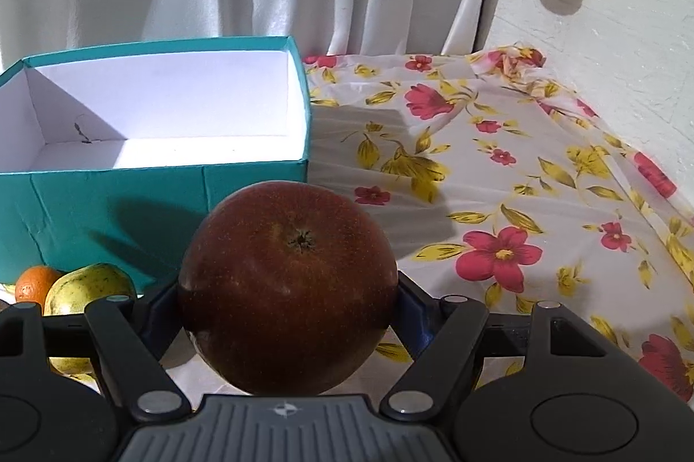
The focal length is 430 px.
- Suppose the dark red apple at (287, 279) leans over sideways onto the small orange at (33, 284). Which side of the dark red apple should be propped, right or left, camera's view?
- Left.
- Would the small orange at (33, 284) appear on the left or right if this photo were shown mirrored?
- Right.
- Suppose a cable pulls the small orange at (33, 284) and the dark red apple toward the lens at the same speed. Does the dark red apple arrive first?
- Yes.
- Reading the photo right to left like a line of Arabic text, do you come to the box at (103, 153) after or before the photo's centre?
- After.
